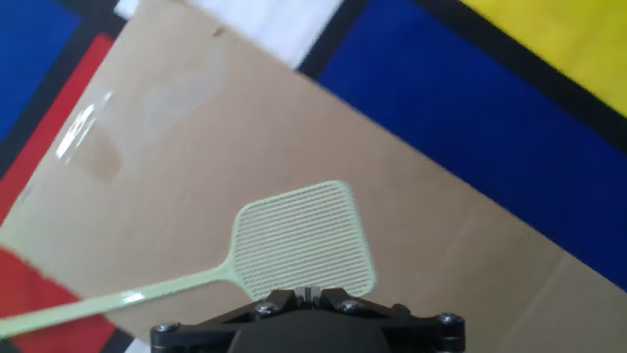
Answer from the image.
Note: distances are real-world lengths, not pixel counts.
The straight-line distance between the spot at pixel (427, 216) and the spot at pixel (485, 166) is 68 millimetres.
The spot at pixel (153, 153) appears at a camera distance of 406 millimetres.
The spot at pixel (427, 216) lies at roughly 399 millimetres from the camera.
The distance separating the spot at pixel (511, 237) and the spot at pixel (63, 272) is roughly 413 millimetres.
